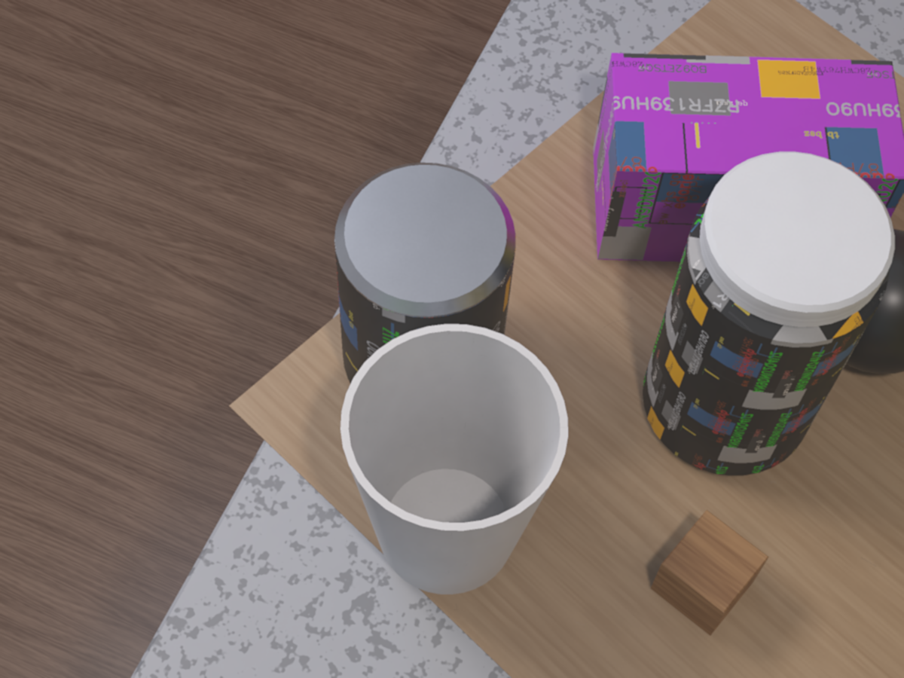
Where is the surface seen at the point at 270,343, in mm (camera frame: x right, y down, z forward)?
(-172, 4, 1438)

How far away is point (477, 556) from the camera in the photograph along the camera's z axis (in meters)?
0.60

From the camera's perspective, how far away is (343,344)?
2.221 ft

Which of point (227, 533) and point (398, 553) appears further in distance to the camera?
point (227, 533)

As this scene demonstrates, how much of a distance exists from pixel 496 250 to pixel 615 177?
9.3 cm

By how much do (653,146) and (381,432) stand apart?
0.18m

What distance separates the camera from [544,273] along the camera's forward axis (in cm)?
73.5

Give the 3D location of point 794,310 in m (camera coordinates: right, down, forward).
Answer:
(0.126, -0.010, 0.555)

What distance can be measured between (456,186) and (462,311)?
0.185 feet

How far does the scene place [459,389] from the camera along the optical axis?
0.63 m

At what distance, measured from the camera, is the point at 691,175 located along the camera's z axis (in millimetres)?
675

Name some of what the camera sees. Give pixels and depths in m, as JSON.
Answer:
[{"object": "can", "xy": [420, 257], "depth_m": 0.609}, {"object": "cup", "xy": [452, 450], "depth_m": 0.668}]

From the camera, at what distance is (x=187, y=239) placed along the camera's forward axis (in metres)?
1.49

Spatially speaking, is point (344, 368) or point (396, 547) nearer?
point (396, 547)

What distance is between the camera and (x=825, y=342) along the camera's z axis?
1.877 feet

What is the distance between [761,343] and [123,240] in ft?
3.33

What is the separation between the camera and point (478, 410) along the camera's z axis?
63.7 cm
